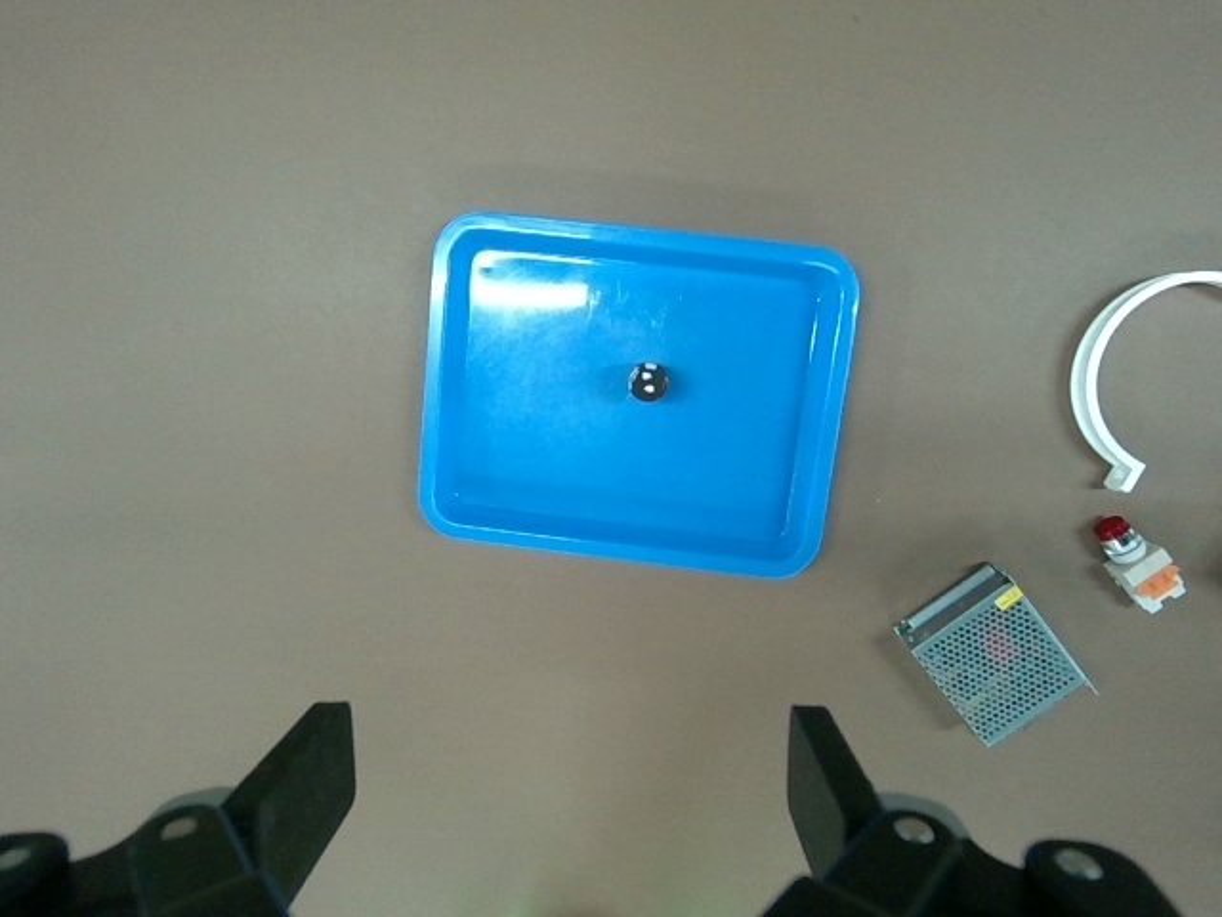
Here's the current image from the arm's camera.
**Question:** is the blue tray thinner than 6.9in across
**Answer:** nope

